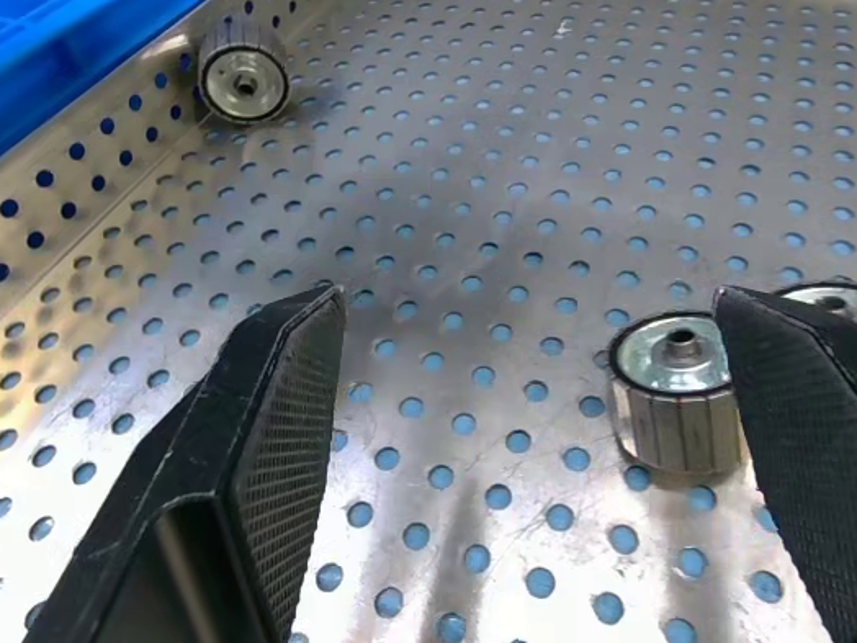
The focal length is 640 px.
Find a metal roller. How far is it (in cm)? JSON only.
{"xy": [674, 414], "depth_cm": 13.8}
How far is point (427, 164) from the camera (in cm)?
24.8
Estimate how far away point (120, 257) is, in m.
0.229
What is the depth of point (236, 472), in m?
0.060
